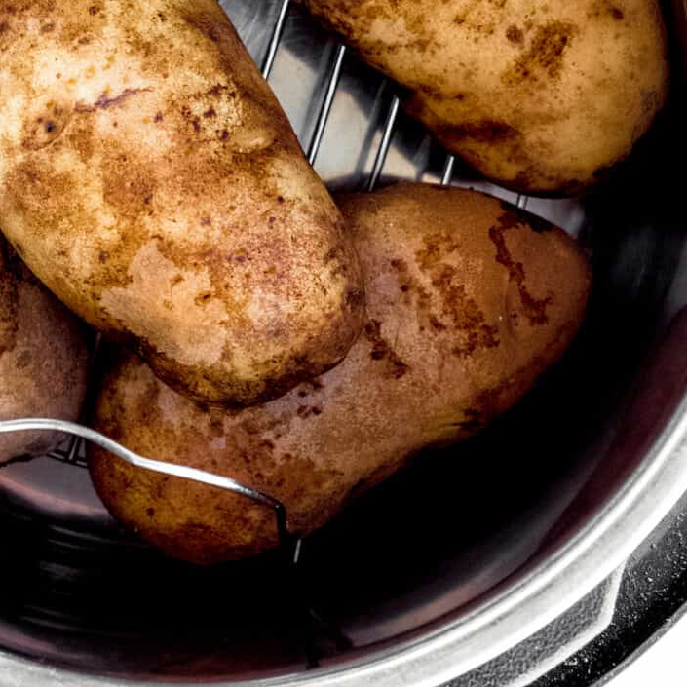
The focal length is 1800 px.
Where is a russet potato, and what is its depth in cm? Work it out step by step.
Position in the image: (382, 392)
Edge pixels: (122, 521), (571, 239)
Size in the image = sqrt((571 - 122)**2 + (521 - 239)**2) = 530 px
Actual size ~ 11.5 cm
Depth = focal length * actual size / size in the image = 1800 * 11.5 / 530 = 39.1 cm
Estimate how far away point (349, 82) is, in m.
0.443
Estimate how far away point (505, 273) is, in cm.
39.2
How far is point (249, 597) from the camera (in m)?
0.407
